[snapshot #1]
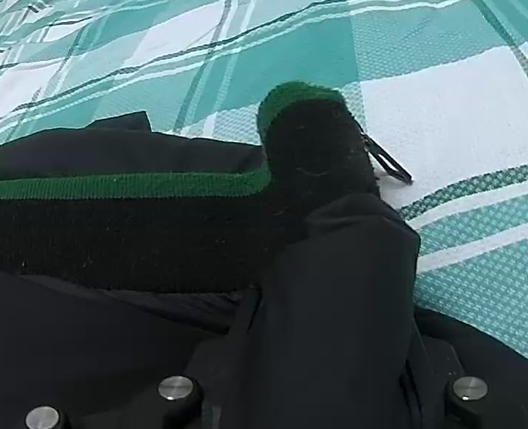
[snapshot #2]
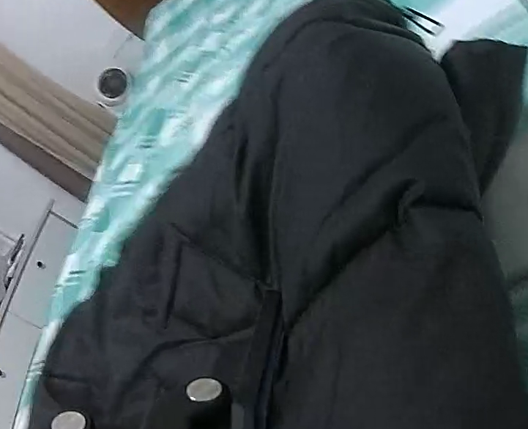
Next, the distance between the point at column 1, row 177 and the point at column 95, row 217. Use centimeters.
158.9 centimetres
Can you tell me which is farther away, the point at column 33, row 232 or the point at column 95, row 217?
the point at column 33, row 232
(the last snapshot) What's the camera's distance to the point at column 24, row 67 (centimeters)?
221.2 centimetres
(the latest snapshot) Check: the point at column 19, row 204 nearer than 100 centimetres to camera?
nope
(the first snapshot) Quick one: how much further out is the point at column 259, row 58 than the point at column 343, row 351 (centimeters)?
15.9 centimetres
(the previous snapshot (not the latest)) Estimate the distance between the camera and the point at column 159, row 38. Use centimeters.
32.8 centimetres
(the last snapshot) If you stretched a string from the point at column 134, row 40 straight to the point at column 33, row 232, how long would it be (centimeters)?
108.8 centimetres
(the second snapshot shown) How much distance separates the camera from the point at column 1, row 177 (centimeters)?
210.6 centimetres
